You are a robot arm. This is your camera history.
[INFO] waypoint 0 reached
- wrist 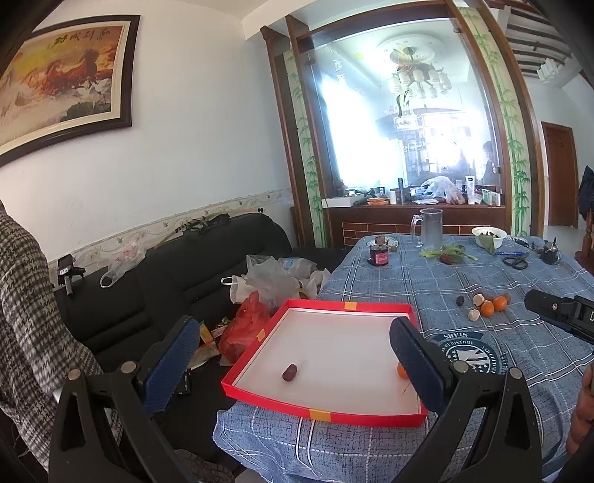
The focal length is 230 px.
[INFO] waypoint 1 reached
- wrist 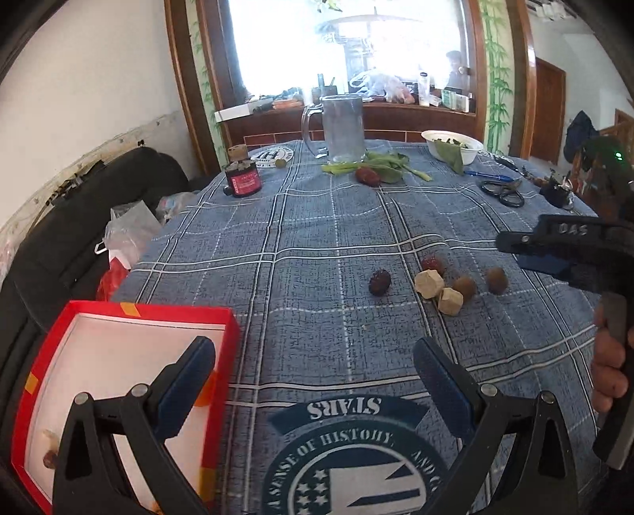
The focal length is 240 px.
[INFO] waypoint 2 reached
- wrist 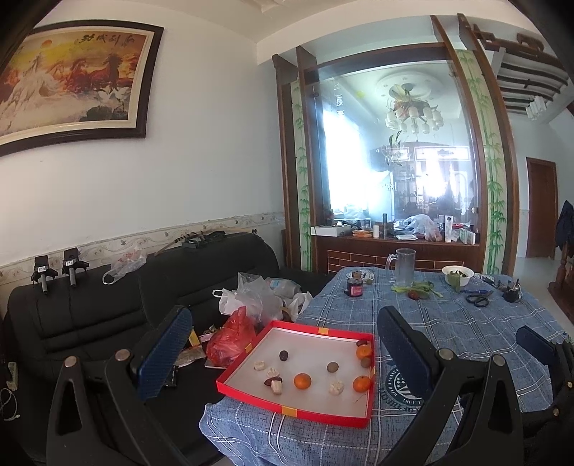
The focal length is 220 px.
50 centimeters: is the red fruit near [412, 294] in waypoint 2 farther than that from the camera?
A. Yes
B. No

A.

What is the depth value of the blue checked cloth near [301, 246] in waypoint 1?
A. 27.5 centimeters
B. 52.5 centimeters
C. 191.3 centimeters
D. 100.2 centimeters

A.

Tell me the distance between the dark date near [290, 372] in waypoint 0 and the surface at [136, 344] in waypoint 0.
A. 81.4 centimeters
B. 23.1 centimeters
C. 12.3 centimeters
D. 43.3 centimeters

A.

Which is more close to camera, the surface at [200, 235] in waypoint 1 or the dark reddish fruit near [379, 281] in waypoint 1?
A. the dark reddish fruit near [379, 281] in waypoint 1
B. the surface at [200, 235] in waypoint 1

A.

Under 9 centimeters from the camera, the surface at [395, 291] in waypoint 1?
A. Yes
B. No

B.

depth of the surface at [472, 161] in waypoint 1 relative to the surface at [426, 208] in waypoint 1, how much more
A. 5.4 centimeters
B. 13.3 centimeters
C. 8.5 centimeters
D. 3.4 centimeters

B.

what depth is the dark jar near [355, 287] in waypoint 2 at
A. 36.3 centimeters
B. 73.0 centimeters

B.

